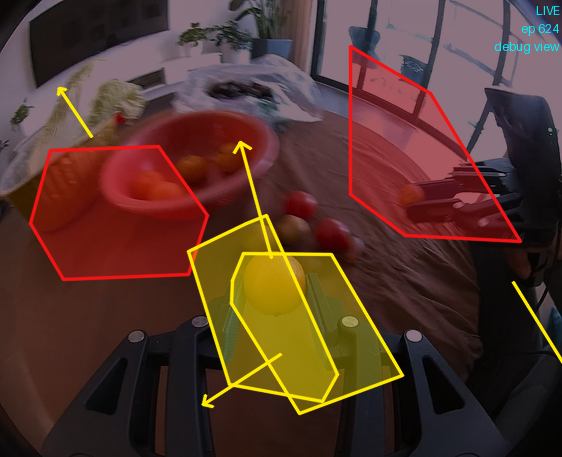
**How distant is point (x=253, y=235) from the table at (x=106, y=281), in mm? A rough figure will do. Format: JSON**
{"value_mm": 156}

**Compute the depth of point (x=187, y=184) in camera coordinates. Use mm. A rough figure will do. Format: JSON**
{"value_mm": 244}

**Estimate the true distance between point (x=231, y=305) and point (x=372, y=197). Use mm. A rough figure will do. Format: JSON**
{"value_mm": 229}

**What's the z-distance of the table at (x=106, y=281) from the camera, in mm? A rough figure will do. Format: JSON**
{"value_mm": 159}

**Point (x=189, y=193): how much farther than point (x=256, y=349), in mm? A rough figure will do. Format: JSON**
{"value_mm": 97}

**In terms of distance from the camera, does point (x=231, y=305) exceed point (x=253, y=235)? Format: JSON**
{"value": false}

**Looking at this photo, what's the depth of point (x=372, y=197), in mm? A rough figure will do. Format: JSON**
{"value_mm": 251}

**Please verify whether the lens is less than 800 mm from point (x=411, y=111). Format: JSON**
{"value": false}

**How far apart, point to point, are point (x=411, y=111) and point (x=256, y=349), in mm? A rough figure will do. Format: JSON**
{"value_mm": 2453}

